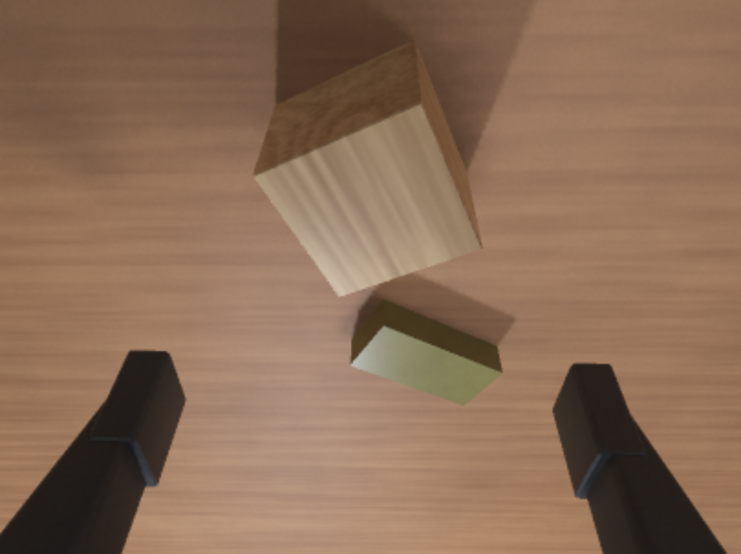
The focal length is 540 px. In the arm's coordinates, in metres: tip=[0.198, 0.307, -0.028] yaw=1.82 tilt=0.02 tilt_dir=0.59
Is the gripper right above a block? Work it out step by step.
Block: pixel (370, 174)
Going straight down, the gripper lands at: (373, 227)
Error right in the image ~ -0.001 m
Error up in the image ~ 0.041 m
Image right, in the arm's axes = (cos(yaw), sin(yaw)) = (cos(1.82), sin(1.82)) = (-0.247, 0.969)
Image up, in the arm's axes = (-sin(yaw), cos(yaw)) = (-0.969, -0.247)
Move = error right * image right + error up * image up = -0.001 * (-0.247, 0.969) + 0.041 * (-0.969, -0.247) = (-0.039, -0.011) m
Target = tip + move = (0.198, 0.307) + (-0.039, -0.011) = (0.159, 0.296) m
Distance to move = sqrt((-0.039)**2 + (-0.011)**2) = 0.041 m
Lined up (within 0.02 m)? 0.041 >= 0.02, so no
